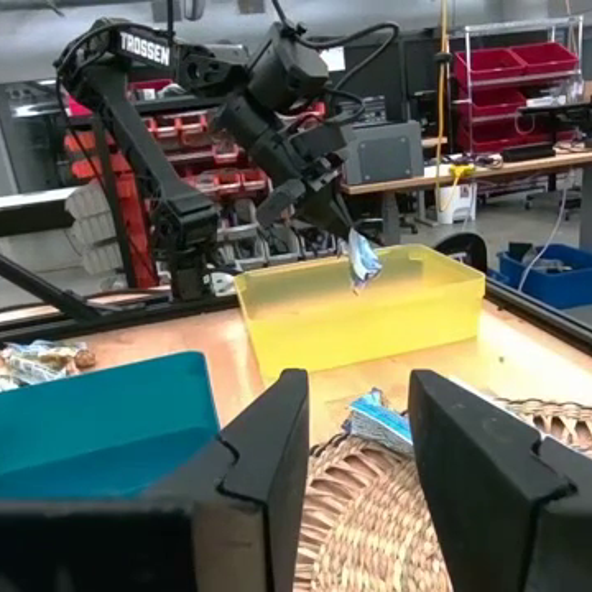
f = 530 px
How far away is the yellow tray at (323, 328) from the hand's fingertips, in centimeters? 41.3
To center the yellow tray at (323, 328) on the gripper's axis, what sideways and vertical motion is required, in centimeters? 0.2 right / 15.3 down
